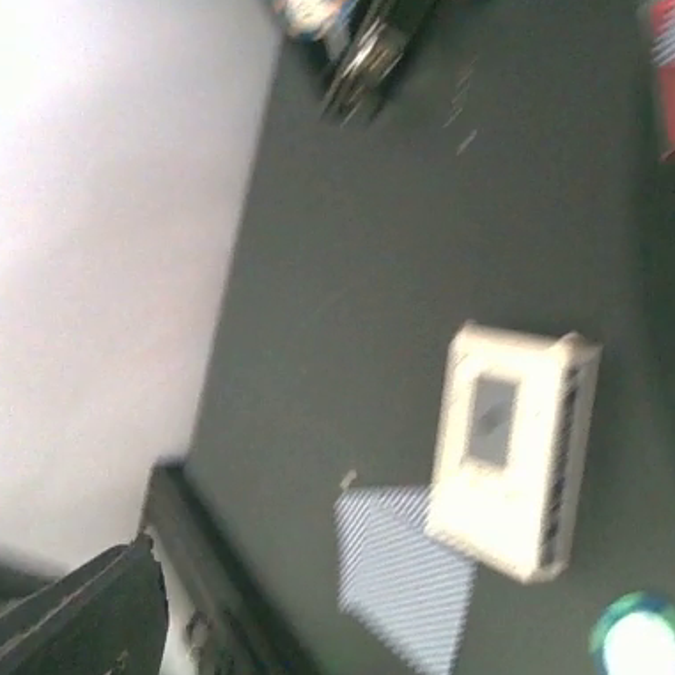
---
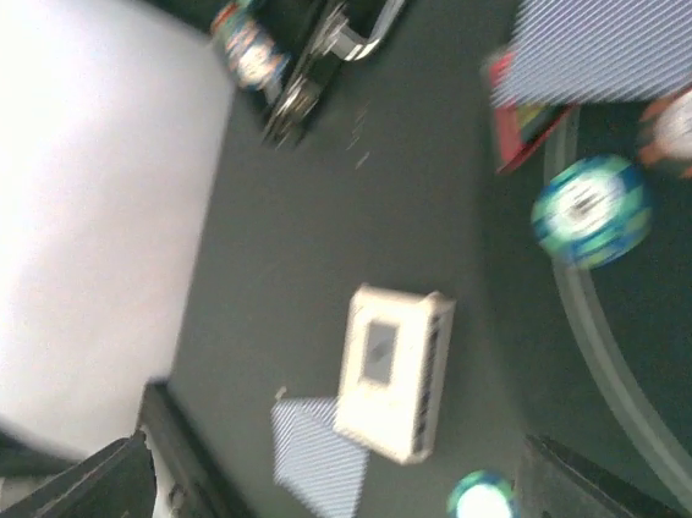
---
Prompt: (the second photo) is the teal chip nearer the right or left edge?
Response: right

